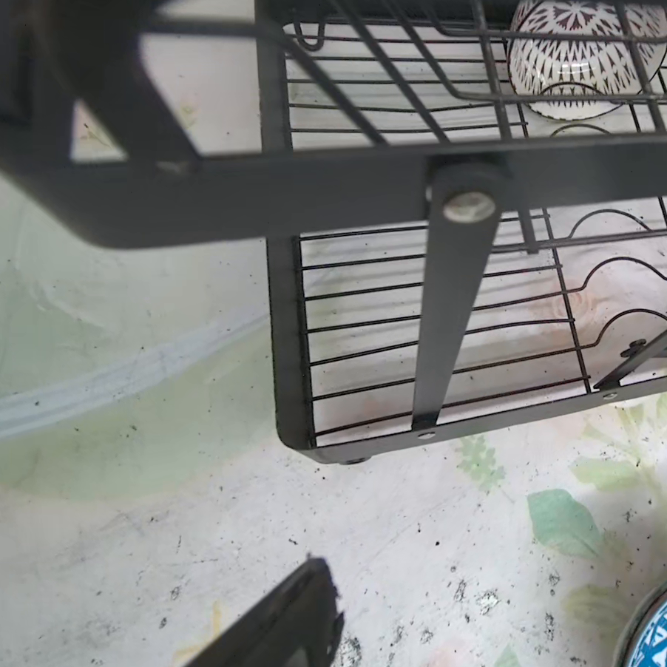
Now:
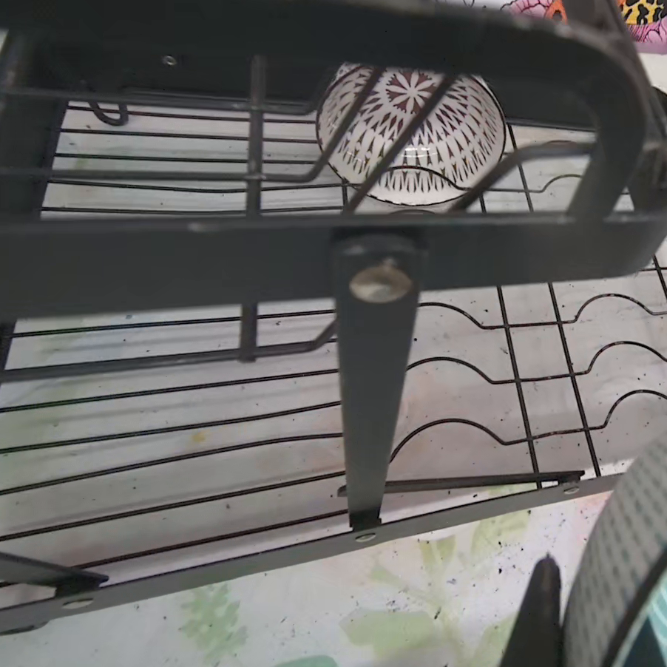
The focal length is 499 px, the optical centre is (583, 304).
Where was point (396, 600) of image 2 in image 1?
[606, 451]
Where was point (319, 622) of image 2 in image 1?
[553, 465]
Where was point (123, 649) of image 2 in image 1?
[422, 479]
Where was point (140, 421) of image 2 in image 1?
[395, 309]
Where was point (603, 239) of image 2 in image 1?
out of view
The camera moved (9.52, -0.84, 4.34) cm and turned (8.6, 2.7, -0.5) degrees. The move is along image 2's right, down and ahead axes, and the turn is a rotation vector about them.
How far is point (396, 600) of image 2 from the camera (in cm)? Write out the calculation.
Match in image 1: (606, 451)
Lens distortion: small, but non-square pixels can throw off triangulation
Estimated depth ≈ 25.6 cm
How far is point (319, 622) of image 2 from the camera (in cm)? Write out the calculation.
Match in image 1: (553, 465)
Lens distortion: small, but non-square pixels can throw off triangulation
Estimated depth ≈ 24.2 cm
